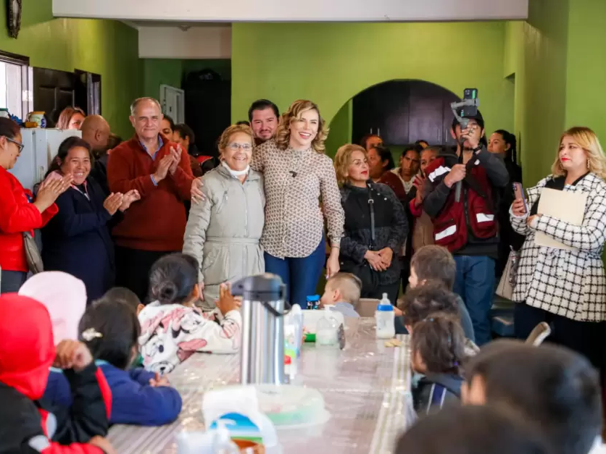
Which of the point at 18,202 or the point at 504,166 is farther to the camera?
the point at 504,166

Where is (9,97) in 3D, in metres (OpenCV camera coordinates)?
(-2.24, -0.99, 6.44)

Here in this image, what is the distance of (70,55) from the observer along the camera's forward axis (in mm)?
7757

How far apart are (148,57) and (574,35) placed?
664 cm

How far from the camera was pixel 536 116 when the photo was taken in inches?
237

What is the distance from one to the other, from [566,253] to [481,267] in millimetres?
641

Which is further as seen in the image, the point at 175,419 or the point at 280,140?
the point at 280,140

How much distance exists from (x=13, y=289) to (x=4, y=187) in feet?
1.63

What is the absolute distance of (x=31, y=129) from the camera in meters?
4.53

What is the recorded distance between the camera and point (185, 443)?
1.62 meters

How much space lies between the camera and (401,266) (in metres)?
5.13

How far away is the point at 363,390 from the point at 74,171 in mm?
2613

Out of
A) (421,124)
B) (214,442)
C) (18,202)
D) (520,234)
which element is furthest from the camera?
(421,124)

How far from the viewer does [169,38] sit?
10367 millimetres

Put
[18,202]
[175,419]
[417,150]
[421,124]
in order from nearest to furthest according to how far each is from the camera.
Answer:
[175,419] → [18,202] → [417,150] → [421,124]

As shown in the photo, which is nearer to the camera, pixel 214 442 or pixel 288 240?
pixel 214 442

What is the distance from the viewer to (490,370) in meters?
1.23

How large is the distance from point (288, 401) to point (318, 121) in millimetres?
2344

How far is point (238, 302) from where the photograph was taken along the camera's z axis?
294 centimetres

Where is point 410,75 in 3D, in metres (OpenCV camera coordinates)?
(1.10, -1.55, 8.68)

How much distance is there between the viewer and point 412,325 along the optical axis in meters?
3.03

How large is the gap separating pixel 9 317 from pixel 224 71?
10.2 metres

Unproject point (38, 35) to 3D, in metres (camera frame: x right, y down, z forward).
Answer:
(-2.11, -1.54, 6.76)
